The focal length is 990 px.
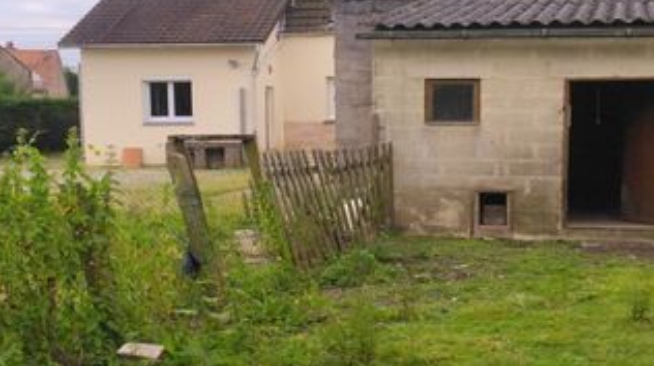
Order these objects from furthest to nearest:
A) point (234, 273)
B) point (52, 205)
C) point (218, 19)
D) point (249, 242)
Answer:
point (218, 19) → point (249, 242) → point (234, 273) → point (52, 205)

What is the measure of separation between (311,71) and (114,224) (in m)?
22.6

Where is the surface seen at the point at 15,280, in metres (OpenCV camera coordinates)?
(-1.62, 0.50, 5.16)

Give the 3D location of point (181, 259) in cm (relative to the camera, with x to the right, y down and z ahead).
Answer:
(-111, 58, 759)

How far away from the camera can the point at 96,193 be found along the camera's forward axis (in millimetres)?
5842

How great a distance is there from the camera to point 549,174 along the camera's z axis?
1182cm

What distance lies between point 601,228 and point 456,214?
173cm

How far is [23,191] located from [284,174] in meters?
4.10

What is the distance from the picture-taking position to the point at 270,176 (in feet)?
29.7

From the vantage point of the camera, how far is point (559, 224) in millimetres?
11851

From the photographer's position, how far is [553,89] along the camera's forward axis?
11.7 metres

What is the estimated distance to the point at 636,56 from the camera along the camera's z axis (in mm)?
11516

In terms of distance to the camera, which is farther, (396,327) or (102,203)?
(396,327)

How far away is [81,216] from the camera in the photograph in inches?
225

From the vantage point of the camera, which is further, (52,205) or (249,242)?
(249,242)

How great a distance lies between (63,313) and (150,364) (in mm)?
575

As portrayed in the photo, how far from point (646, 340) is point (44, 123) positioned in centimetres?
2827

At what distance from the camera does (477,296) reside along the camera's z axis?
8.61m

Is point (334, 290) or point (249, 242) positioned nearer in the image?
point (334, 290)

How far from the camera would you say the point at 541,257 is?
1050 cm

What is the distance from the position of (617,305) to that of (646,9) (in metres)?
5.03

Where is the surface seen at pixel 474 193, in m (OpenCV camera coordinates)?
(1.78, 0.12, 12.02)

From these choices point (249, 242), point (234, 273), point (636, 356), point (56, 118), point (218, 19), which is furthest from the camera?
point (56, 118)
